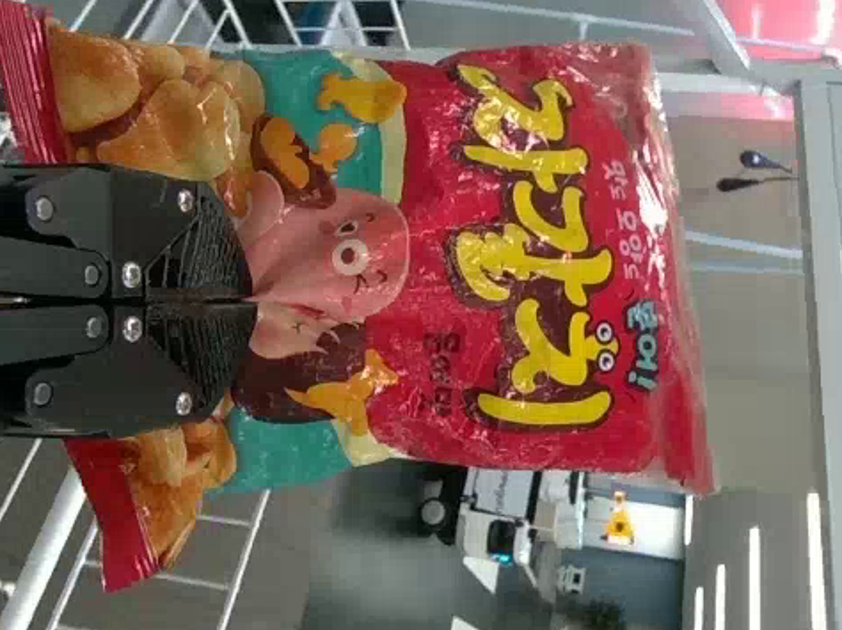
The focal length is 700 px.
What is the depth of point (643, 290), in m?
0.220
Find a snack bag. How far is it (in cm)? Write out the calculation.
Pixel: (462, 226)
Edges: (350, 464), (352, 58)
Size in pixels = sqrt((352 - 350)**2 + (464 - 58)**2) = 406 px
Real size ~ 12.1 cm
Distance = focal length * real size / size in pixels = 700 * 12.1 / 406 = 20.9 cm
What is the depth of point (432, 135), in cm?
20.2
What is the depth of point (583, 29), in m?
1.530
